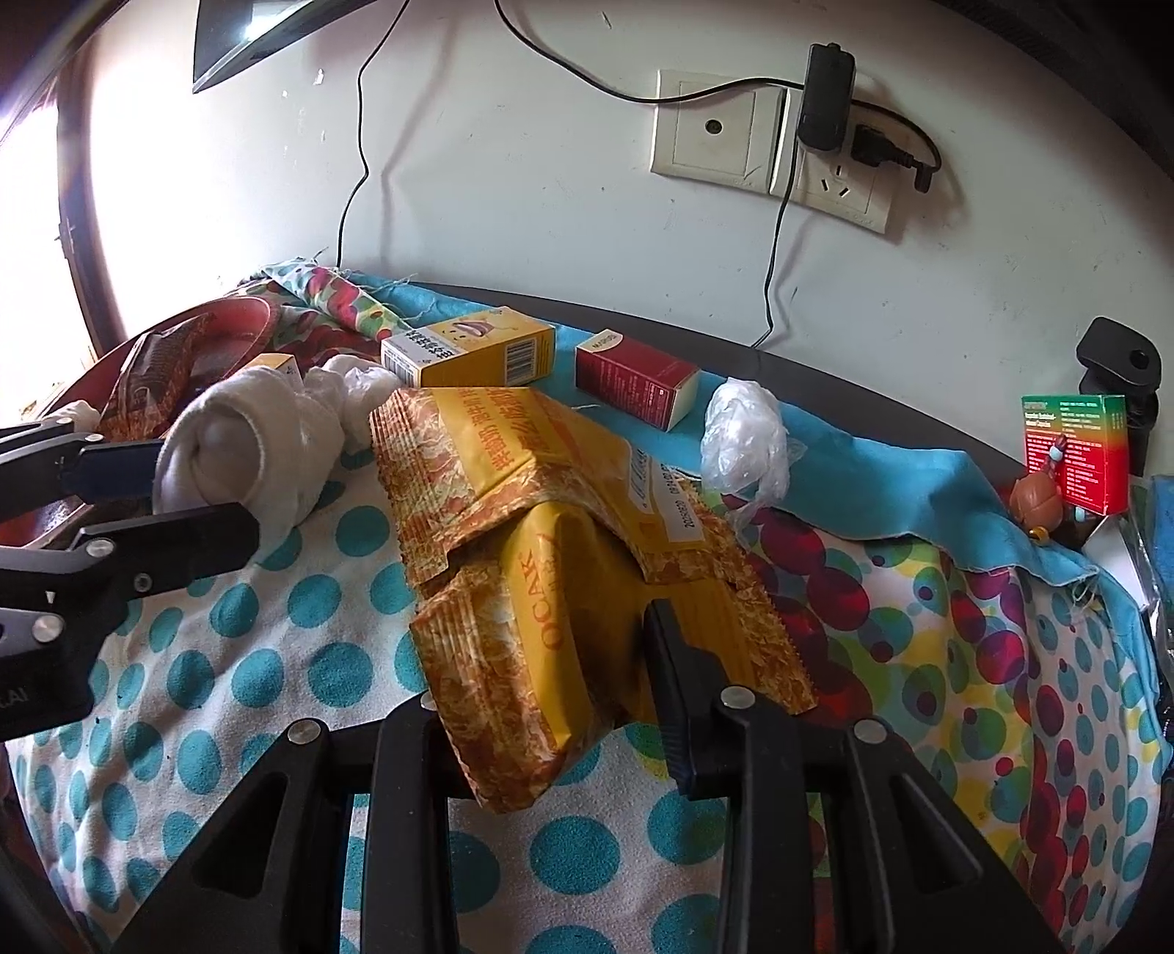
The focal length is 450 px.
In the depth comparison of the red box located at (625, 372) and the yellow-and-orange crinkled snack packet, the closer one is the yellow-and-orange crinkled snack packet.
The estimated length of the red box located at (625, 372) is 6.7 cm.
